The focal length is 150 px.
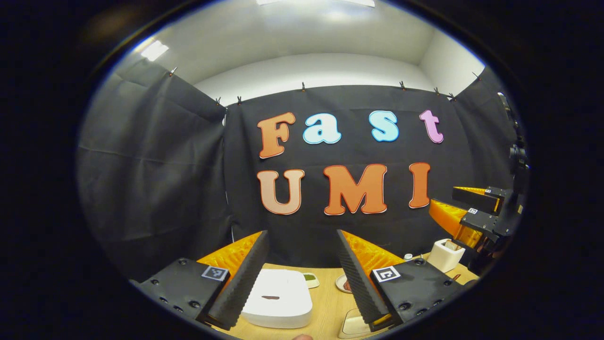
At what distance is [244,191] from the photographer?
1.01 m

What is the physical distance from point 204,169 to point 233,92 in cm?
121.3

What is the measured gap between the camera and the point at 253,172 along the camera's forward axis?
39.51 inches

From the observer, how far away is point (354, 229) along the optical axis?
2.493 ft

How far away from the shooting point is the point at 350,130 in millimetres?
836

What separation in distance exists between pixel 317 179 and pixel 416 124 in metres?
0.78

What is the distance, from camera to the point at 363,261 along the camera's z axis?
0.09 meters

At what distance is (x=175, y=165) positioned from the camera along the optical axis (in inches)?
23.99

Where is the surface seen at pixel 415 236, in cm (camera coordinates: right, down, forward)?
(68.7, 43.1, 63.6)

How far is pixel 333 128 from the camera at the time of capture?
868 millimetres

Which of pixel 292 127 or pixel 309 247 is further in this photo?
pixel 292 127

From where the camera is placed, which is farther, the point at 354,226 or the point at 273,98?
the point at 273,98

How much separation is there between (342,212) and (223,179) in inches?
33.49

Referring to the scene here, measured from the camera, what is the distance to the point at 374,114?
80.7 centimetres

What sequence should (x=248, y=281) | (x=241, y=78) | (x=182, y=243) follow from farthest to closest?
(x=241, y=78), (x=182, y=243), (x=248, y=281)

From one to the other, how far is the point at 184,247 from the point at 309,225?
756 mm

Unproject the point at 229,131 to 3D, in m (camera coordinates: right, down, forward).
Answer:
(-0.587, -0.390, 1.084)

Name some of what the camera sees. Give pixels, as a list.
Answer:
- table (325, 307)
